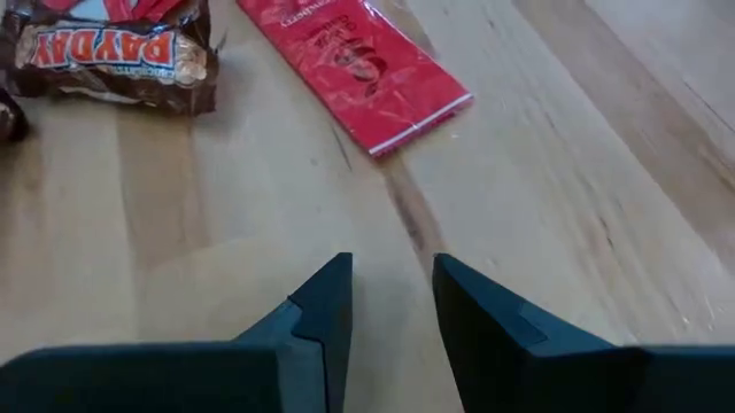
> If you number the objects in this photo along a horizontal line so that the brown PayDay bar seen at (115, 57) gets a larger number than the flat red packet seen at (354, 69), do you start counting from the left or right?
right
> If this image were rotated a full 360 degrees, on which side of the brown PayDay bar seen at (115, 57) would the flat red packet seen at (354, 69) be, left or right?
right
